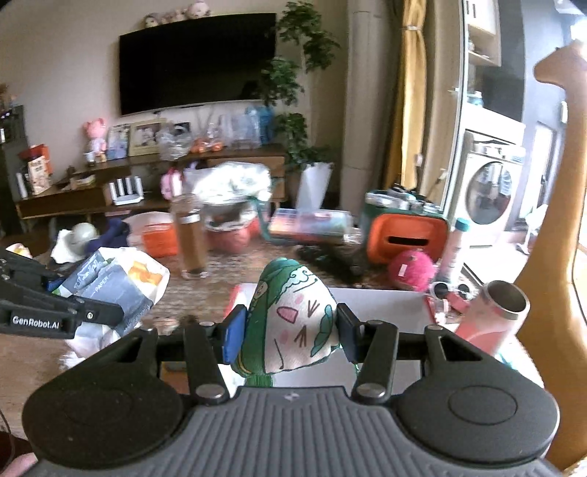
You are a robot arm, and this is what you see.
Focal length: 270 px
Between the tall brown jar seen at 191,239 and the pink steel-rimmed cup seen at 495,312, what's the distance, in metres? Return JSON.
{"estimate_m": 0.560}

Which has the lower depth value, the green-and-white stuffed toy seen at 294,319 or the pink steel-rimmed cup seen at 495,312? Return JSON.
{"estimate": "green-and-white stuffed toy"}

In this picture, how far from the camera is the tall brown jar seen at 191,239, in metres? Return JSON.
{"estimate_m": 0.537}

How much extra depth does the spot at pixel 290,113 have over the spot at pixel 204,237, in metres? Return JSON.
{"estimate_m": 1.268}

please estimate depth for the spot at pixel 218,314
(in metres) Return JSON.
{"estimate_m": 0.495}

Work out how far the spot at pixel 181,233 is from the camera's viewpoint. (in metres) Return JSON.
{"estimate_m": 0.527}

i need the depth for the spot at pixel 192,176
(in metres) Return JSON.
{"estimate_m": 0.564}

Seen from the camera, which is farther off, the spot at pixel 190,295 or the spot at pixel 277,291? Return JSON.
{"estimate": "spot at pixel 190,295"}

